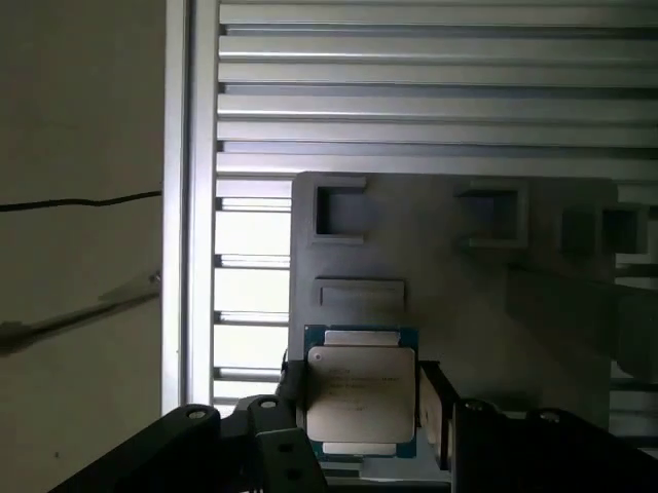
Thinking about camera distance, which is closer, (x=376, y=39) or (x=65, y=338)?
(x=376, y=39)

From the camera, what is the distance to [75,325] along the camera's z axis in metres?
1.156

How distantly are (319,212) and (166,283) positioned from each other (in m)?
0.123

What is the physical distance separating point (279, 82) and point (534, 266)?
21.3 cm

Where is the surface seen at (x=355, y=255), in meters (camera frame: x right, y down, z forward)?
(0.017, 0.003, 0.273)

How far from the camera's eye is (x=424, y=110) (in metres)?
0.276

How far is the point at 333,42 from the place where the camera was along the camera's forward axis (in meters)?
0.276

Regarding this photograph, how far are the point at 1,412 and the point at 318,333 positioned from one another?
1.459 meters

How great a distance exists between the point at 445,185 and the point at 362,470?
0.667 feet

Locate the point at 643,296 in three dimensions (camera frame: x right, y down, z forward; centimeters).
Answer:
(11.3, 1.6, 14.6)

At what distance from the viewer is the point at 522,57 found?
0.894 feet

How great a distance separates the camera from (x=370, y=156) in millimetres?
276

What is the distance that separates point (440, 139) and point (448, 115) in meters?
0.017

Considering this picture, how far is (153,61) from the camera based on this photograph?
1121 mm

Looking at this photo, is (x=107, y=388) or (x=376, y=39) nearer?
(x=376, y=39)

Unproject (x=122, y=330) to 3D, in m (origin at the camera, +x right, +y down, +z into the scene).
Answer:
(-0.591, 0.225, 1.151)

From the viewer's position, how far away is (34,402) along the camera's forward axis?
3.841 feet

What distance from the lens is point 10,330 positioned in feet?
3.809

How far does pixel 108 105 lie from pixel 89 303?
1.853 ft

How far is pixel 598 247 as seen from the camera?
231mm

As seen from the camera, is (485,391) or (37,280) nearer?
(485,391)
